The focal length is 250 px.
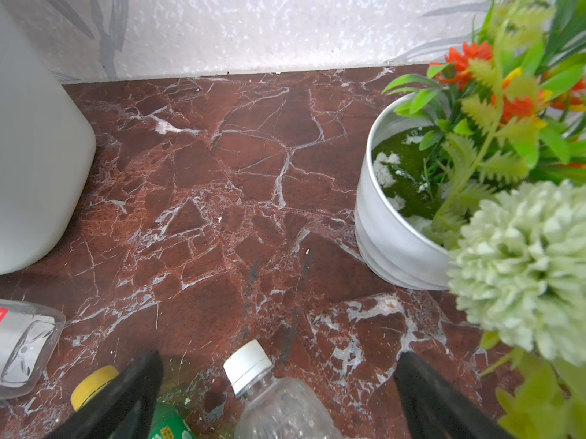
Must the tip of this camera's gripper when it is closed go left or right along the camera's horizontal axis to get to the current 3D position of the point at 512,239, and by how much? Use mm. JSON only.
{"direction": "right", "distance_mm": 86}

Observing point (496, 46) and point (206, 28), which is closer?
point (496, 46)

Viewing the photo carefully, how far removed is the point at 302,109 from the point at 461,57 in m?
0.23

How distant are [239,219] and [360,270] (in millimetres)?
135

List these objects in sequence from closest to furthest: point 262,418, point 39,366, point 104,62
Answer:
point 262,418
point 39,366
point 104,62

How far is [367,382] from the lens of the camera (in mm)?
206

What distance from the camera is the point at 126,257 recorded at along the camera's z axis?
9.78 inches

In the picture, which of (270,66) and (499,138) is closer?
(499,138)

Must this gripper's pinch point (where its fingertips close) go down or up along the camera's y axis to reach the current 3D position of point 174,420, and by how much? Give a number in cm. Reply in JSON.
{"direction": "down", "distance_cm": 7.9}

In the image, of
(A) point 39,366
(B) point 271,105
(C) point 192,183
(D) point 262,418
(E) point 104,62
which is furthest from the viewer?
(E) point 104,62

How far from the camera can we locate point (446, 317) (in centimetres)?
22.9

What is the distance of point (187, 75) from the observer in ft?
1.27

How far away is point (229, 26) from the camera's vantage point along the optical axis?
0.36 m

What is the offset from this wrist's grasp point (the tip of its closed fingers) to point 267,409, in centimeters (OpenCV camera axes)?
(-0.9, 6.6, 6.8)

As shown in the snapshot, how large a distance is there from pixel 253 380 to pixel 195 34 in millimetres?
434

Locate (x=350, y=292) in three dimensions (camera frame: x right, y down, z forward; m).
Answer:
(0.053, 0.065, 0.237)

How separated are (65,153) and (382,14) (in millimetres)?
446

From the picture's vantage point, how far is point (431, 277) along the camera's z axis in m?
0.16

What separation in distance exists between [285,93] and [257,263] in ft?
0.79

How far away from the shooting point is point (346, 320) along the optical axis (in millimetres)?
227

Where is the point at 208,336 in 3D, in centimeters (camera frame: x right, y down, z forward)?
(-7.7, 9.9, 21.8)

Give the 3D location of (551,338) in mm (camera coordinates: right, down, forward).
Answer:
(91, 39, 94)

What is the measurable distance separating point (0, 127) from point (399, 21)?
0.48m

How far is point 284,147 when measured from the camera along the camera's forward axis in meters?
0.32

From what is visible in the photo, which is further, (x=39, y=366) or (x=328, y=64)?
(x=328, y=64)

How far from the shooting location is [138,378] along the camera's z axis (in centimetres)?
7.5

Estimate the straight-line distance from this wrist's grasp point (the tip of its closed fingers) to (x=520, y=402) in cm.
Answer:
11.3
